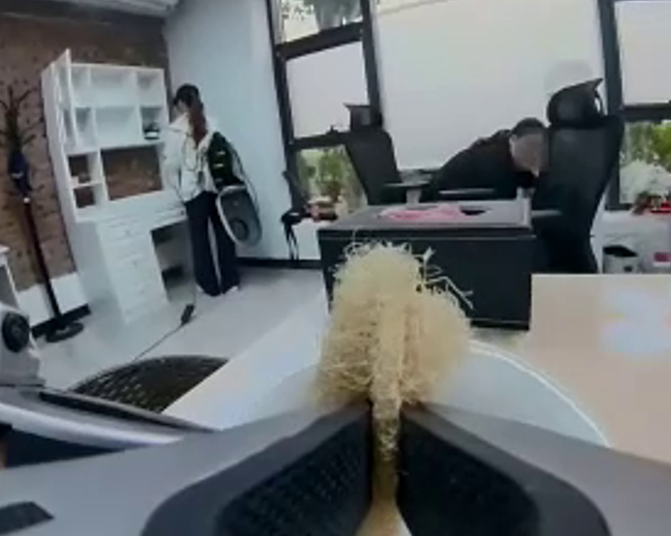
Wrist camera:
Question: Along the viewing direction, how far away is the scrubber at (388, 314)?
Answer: 4.0 in

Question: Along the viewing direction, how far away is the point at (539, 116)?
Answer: 81.9 in

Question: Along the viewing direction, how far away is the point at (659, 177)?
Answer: 67.8 in

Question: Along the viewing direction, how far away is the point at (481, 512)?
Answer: 2.7 in

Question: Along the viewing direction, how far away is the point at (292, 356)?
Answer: 13.3 in

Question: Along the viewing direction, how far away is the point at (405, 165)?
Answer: 104.9 in

